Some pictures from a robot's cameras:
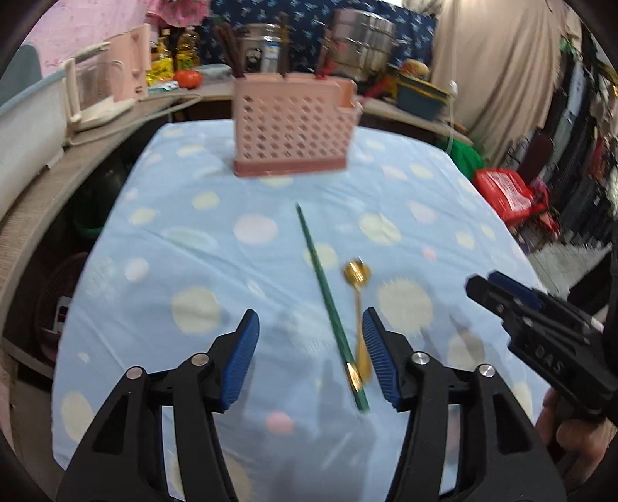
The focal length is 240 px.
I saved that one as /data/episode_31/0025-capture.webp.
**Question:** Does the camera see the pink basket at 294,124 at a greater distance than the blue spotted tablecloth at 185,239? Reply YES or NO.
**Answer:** YES.

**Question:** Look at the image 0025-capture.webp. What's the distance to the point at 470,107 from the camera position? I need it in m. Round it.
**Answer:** 0.92

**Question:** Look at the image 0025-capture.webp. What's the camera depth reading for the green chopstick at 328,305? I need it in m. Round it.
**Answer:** 0.21

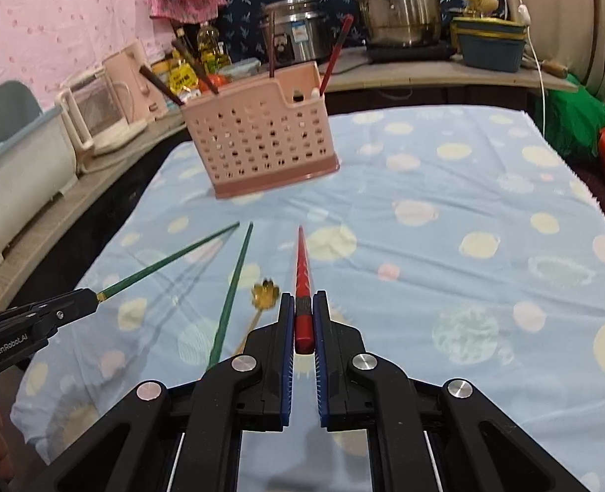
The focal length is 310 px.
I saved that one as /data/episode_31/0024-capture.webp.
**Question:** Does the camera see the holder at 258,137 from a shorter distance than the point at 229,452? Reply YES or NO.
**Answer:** NO.

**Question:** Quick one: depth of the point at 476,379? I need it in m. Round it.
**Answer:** 0.17

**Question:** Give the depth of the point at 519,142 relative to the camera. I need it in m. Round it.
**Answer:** 0.37

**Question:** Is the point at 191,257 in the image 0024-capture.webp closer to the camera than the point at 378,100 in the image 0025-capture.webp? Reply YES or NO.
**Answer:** YES.

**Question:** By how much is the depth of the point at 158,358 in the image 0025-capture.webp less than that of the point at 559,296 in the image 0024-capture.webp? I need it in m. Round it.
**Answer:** 0.04

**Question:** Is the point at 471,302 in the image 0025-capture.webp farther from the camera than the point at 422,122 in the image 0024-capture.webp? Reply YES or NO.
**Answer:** NO.

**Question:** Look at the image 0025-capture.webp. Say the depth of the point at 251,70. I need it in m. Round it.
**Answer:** 0.73

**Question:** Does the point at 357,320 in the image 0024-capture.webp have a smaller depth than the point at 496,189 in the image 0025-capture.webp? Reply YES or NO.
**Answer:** YES.

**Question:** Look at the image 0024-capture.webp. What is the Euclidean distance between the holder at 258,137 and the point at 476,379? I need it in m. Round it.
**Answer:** 0.36

